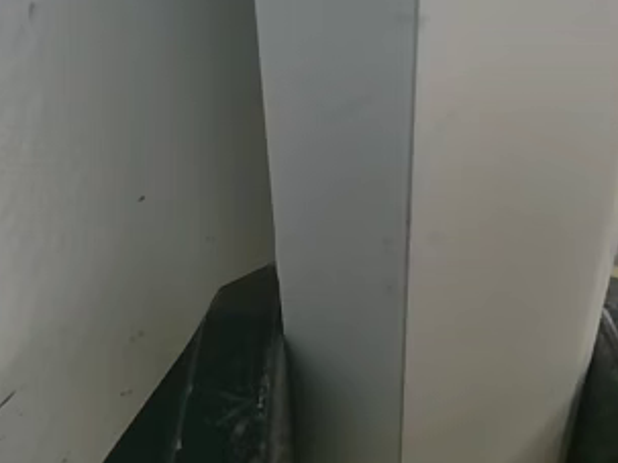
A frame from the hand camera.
[request] Give me the range from the camera to the spot at (x=431, y=435). Reply in plain English.
[reply] The spot at (x=431, y=435) sits about 7.0 cm away.
[request] Give me the range from the camera to the spot at (x=47, y=190). Reply in plain English.
[reply] The spot at (x=47, y=190) sits about 8.7 cm away.
[request] Give me the range from the camera to the spot at (x=94, y=1). Reply in plain English.
[reply] The spot at (x=94, y=1) sits about 8.5 cm away.
[request] Give me the range from the camera to the spot at (x=568, y=384). Reply in plain English.
[reply] The spot at (x=568, y=384) sits about 7.1 cm away.
[request] Give me the range from the camera to the spot at (x=96, y=141). Reply in plain English.
[reply] The spot at (x=96, y=141) sits about 9.1 cm away.
[request] Give me the range from the camera to the spot at (x=43, y=11). Reply in plain English.
[reply] The spot at (x=43, y=11) sits about 8.1 cm away.
[request] Report the depth value at the spot at (x=315, y=196). Reply in plain English.
[reply] Looks like 6.4 cm.
[request] How far does the spot at (x=94, y=1) sit from the spot at (x=96, y=141)? Reply in plain English.
[reply] 1.5 cm
